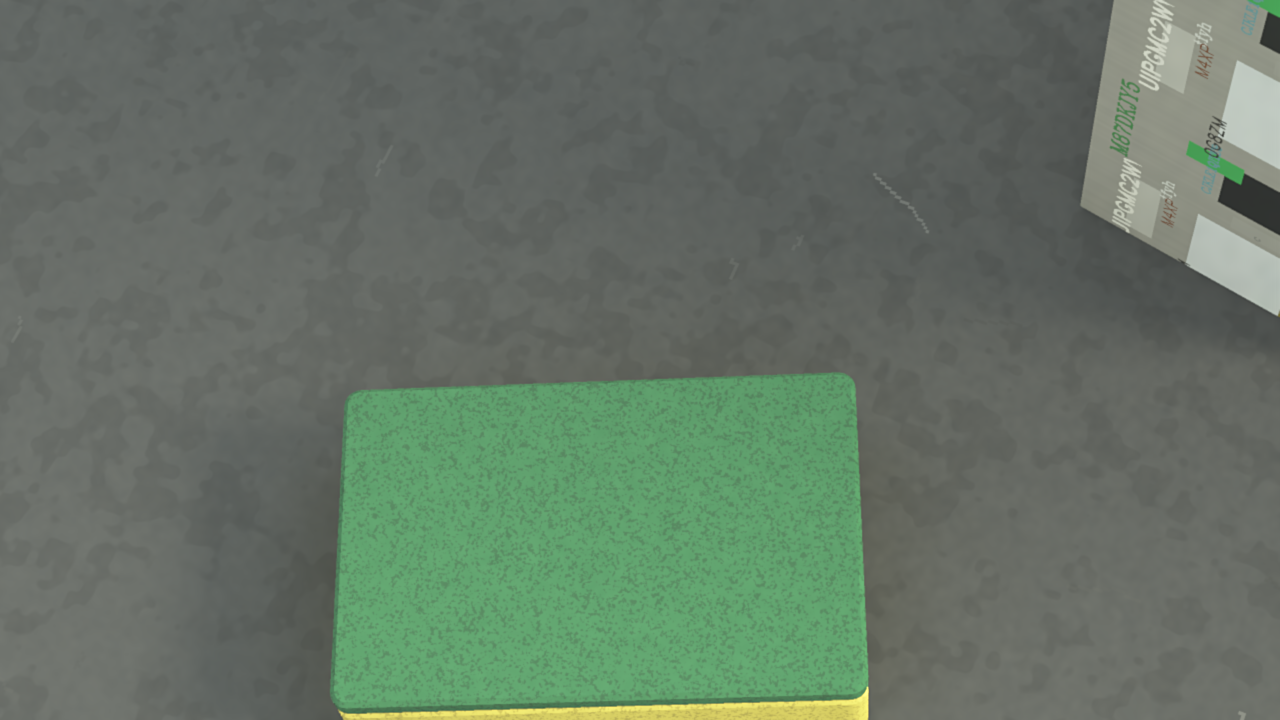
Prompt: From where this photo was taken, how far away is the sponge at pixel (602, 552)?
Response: Approx. 52.7 cm

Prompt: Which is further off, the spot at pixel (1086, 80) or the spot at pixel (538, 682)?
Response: The spot at pixel (1086, 80)

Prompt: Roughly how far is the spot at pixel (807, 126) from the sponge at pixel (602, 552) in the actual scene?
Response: Approx. 13.0 cm

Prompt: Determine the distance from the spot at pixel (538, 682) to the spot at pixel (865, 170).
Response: Approx. 15.4 cm

